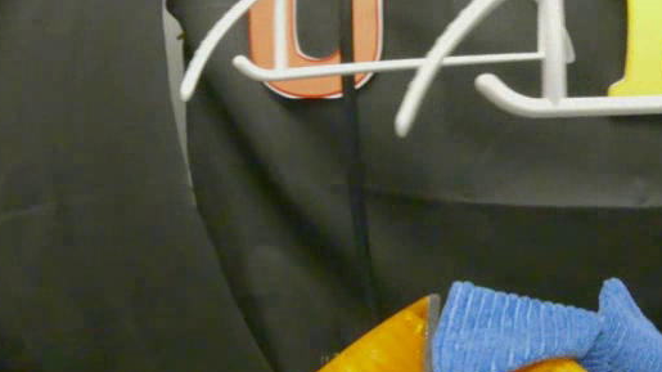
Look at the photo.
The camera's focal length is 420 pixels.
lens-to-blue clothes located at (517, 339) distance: 10.1 cm
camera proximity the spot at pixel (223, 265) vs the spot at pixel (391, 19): The spot at pixel (391, 19)
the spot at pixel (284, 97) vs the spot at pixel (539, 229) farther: The spot at pixel (284, 97)
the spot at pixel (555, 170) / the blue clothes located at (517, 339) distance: 48.6 cm
